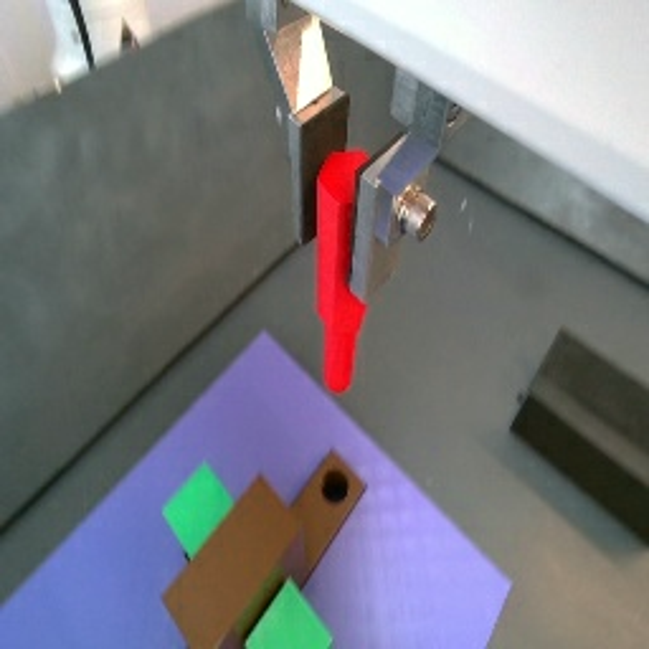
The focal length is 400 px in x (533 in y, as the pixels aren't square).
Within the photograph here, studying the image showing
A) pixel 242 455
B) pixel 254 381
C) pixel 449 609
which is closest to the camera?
pixel 449 609

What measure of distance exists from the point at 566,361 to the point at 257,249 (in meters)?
0.323

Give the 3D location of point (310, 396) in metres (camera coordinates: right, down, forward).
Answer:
(-0.005, 0.041, 0.316)

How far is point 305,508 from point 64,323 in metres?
0.242

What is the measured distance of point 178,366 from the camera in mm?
395

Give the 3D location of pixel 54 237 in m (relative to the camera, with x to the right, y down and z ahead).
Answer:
(-0.223, -0.058, 0.335)

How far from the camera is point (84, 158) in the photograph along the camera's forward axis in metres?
0.347

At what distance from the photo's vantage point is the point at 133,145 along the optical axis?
37.0 centimetres

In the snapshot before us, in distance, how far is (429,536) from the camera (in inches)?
10.41

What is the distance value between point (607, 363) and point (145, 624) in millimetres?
399

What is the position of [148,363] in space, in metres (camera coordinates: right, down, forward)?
(-0.161, 0.026, 0.378)

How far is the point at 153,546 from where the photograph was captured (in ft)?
0.854

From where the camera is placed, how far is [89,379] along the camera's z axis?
0.350m

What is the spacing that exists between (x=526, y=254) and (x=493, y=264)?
0.045m

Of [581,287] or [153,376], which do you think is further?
[581,287]

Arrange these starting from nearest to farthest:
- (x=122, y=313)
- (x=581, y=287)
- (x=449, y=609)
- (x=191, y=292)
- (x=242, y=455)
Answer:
(x=449, y=609) → (x=242, y=455) → (x=122, y=313) → (x=191, y=292) → (x=581, y=287)

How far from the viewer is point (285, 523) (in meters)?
0.189

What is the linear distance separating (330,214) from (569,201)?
46.5 centimetres

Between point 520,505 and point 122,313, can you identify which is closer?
point 520,505

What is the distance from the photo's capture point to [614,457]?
0.297 m

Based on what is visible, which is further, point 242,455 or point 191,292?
point 191,292

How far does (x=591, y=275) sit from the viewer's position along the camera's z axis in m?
0.458

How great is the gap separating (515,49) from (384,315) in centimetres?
36.8
